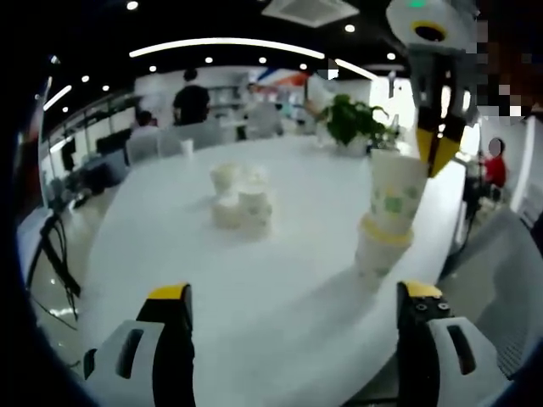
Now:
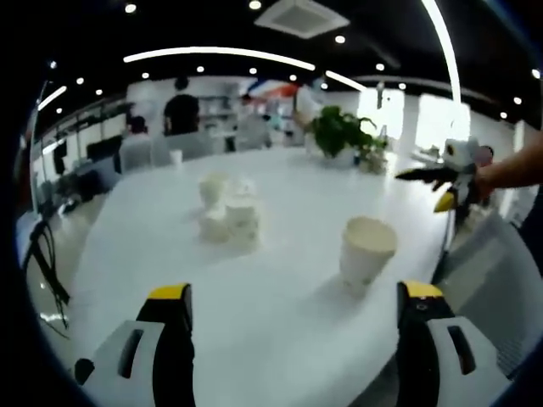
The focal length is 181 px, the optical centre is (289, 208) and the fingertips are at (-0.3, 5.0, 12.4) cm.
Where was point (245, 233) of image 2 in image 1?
[257, 221]
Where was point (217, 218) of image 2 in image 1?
[229, 205]
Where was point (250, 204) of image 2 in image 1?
[262, 191]
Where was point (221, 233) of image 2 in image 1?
[233, 220]
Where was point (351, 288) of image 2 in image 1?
[365, 281]
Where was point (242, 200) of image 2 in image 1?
[254, 187]
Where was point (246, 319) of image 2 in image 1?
[255, 309]
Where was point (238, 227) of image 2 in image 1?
[250, 215]
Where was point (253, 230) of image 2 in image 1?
[265, 218]
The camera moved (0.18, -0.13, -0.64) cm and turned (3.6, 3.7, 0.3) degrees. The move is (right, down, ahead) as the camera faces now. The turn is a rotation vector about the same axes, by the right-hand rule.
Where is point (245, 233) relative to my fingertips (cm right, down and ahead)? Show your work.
Match in image 1: (257, 221)
Lens distortion: small
Corrected for the turn = (257, 221) rotated by (-3.6, -3.7, -0.3) degrees = (245, 233)
Disparity in x = 245 - 245 = 0 px, too small to triangulate
Depth by eye ≈ 28.3 cm
Right of the camera ≈ -7.1 cm
Down from the camera ≈ 4.1 cm
Offset = (right, down, depth) - fingertips = (-7.1, 4.1, 28.3) - (-0.3, 5.0, 12.4) = (-6.8, -0.9, 15.9) cm
If I closed now, would that point be between the fingertips? no
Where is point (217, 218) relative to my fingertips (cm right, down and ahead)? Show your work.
Match in image 1: (229, 205)
Lens distortion: small
Corrected for the turn = (229, 205) rotated by (-3.6, -3.7, -0.3) degrees = (216, 217)
Disparity in x = 216 - 217 = -1 px, too small to triangulate
Depth by eye ≈ 29.4 cm
Right of the camera ≈ -12.4 cm
Down from the camera ≈ 1.8 cm
Offset = (right, down, depth) - fingertips = (-12.4, 1.8, 29.4) - (-0.3, 5.0, 12.4) = (-12.1, -3.2, 17.0) cm
If I closed now, would that point be between the fingertips? no
